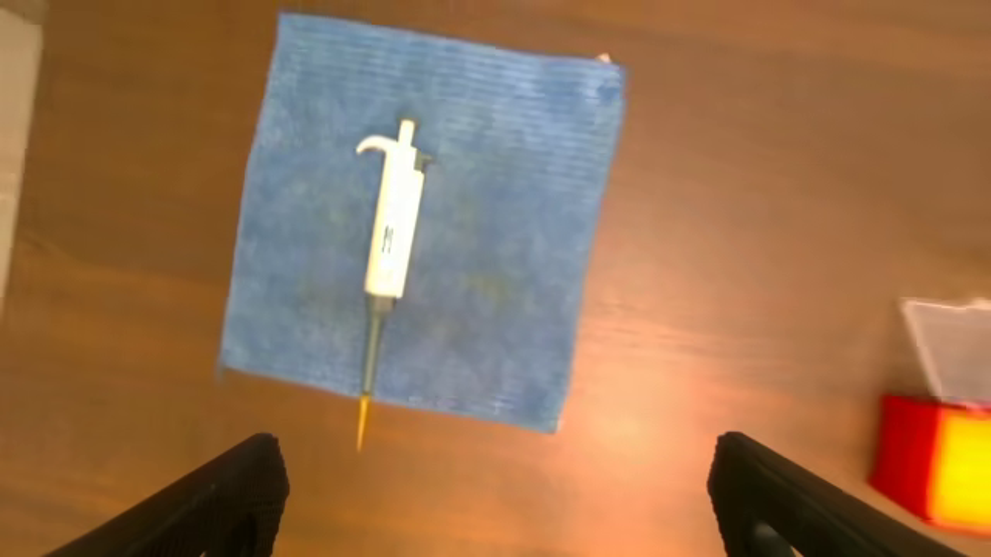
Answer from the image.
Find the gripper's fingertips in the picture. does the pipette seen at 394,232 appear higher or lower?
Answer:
higher
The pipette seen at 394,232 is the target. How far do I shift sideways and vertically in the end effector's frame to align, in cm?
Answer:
9.2 left, then 7.1 down
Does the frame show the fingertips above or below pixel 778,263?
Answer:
below
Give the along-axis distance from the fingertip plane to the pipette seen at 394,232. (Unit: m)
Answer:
0.300
